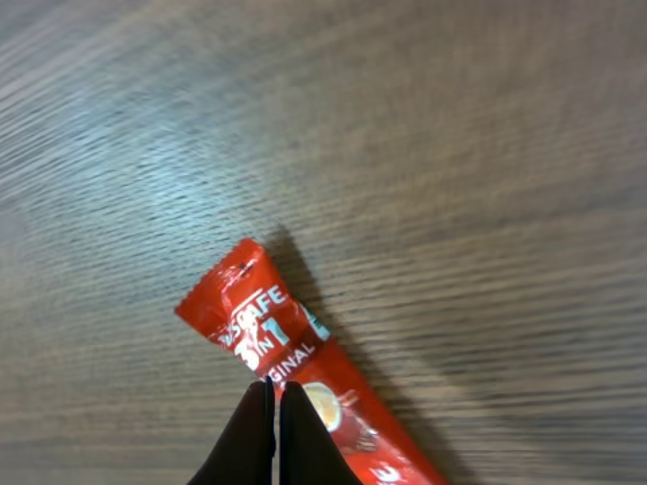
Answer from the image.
measured depth of point (x=274, y=152) (mm) ... 125
range to point (x=24, y=426) (mm) ... 182
point (x=476, y=435) observed depth (mm) ... 128
distance from point (x=274, y=152) to point (x=452, y=442) (mm) ... 98
true distance point (x=24, y=426) to point (x=476, y=435) (mm) ... 187
camera-to-point (x=28, y=213) distance (mm) ... 155
3D dist point (x=619, y=446) to point (x=28, y=213) (mm) ... 200
depth to point (x=619, y=446) (mm) ... 119
